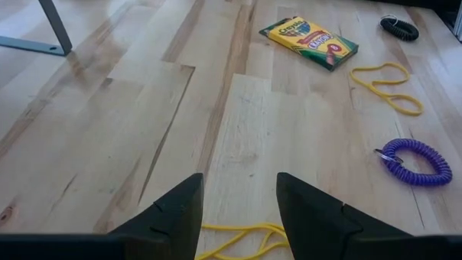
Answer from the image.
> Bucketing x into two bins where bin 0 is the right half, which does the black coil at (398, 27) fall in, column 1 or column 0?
column 0
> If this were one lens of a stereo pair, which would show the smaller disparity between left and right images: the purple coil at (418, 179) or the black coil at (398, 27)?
the black coil
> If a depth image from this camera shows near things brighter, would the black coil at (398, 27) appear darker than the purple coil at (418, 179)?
yes
